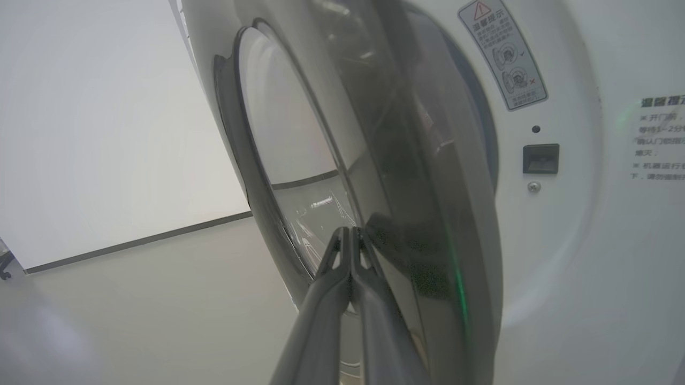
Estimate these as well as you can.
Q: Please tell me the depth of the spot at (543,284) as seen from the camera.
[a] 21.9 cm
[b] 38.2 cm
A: [a]
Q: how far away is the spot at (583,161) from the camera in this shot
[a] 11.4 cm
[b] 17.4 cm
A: [b]
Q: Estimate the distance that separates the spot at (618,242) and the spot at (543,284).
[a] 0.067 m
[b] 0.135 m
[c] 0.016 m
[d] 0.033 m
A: [a]
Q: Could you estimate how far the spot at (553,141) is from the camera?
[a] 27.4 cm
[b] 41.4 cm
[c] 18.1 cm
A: [c]
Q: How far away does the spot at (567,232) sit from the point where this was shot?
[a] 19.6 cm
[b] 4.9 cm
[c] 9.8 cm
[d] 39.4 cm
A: [a]
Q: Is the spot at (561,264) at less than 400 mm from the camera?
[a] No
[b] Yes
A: [b]
